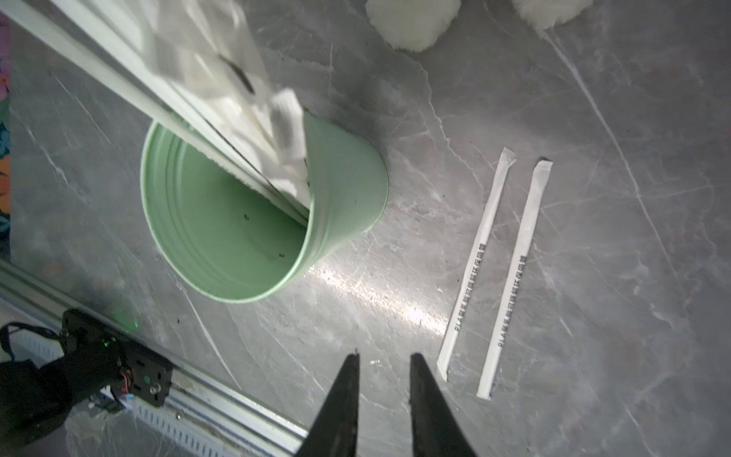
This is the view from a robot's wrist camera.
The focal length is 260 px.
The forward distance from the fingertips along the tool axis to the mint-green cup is 8.6 centimeters.
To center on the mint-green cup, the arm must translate left.
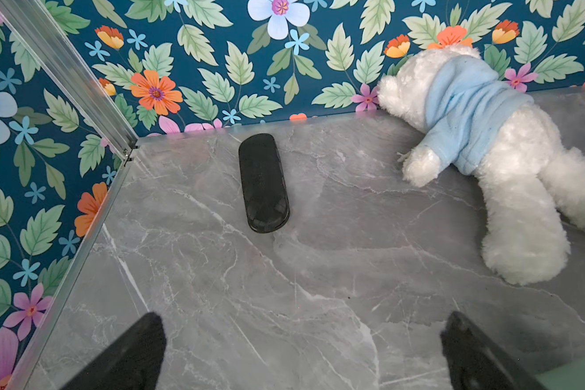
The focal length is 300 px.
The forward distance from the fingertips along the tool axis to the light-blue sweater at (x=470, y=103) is 27.7 centimeters.
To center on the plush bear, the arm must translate right.
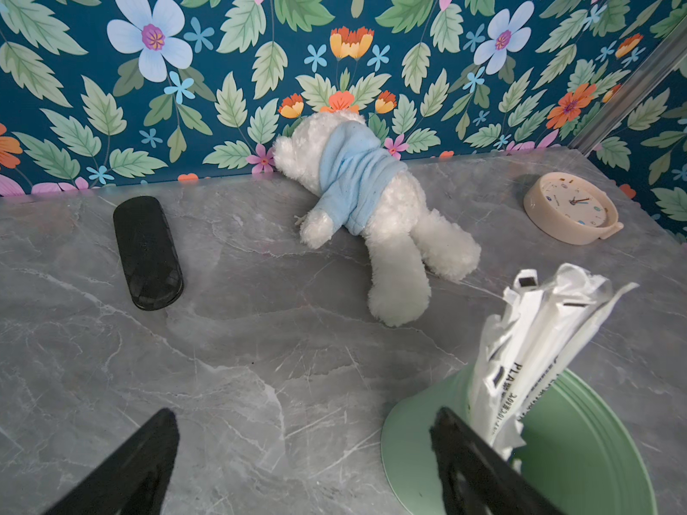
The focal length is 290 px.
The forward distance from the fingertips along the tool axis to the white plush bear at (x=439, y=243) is 29.0 centimeters.
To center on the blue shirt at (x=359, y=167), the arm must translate right.
